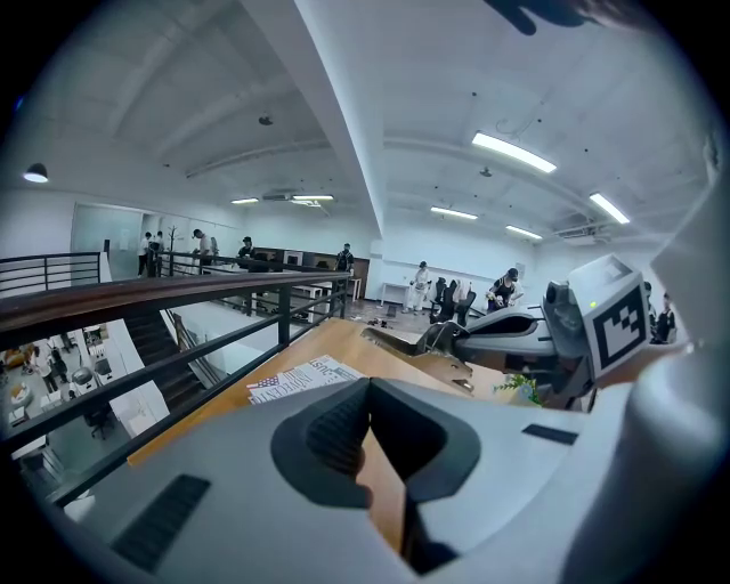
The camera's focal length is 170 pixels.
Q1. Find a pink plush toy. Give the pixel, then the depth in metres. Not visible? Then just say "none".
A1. none

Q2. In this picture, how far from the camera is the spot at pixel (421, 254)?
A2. 5.2 m.

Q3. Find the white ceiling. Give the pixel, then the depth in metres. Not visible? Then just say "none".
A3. (342, 136), 1.1 m

